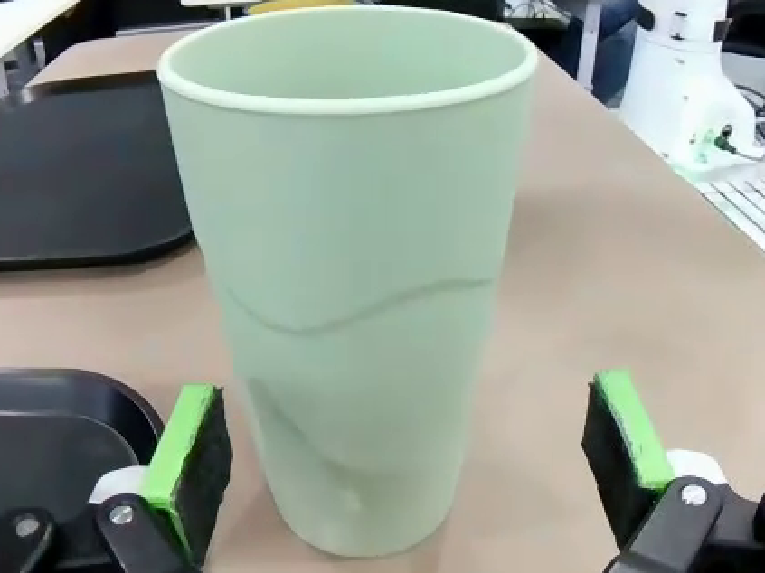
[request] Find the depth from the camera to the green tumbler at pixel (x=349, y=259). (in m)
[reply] 0.125 m.
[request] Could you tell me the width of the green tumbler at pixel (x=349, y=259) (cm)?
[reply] 7.0 cm.
